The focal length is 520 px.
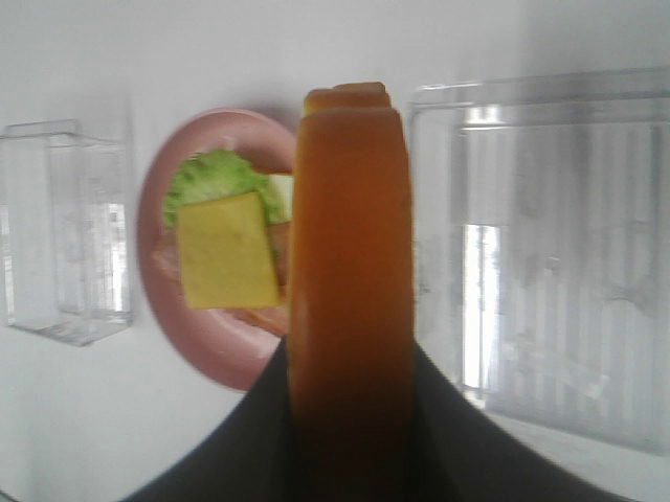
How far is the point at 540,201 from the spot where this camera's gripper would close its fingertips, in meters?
0.218

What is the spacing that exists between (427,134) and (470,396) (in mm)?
166

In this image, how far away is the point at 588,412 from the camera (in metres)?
0.292

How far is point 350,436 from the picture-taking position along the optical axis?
7.9 centimetres

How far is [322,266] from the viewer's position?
0.077 m

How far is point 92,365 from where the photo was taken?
52.6 centimetres

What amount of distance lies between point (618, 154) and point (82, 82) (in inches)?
18.10

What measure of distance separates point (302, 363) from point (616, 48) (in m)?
0.273

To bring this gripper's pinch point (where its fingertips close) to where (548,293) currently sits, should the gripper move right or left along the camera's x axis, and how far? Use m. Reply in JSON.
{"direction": "right", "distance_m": 0.121}

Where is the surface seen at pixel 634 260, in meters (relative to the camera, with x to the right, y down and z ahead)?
(0.156, 0.015, 0.276)

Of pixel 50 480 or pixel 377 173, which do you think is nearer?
pixel 377 173

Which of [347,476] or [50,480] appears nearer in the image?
[347,476]

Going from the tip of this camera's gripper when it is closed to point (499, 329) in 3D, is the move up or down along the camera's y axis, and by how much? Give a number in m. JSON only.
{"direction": "down", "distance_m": 0.027}

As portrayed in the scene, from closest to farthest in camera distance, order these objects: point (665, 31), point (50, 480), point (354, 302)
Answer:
point (354, 302) → point (665, 31) → point (50, 480)

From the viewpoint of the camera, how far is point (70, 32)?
0.505 meters

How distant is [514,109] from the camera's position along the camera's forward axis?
302 millimetres

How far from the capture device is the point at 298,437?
0.079 m

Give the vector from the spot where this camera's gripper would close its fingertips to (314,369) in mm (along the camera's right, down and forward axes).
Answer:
(-3, -11, -43)

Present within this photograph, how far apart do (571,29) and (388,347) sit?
271 mm

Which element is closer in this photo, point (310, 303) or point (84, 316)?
point (310, 303)

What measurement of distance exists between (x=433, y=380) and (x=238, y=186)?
0.302 m

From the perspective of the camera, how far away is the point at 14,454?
62.0 cm

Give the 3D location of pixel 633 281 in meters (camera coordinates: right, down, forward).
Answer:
(0.156, 0.026, 0.277)

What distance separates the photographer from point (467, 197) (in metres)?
0.319

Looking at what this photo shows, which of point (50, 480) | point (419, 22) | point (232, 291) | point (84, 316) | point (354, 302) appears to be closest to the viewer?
point (354, 302)

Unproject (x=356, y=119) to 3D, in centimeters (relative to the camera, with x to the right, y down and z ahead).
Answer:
(0.3, -1.8, 8.5)

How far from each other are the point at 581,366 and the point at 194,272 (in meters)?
0.266
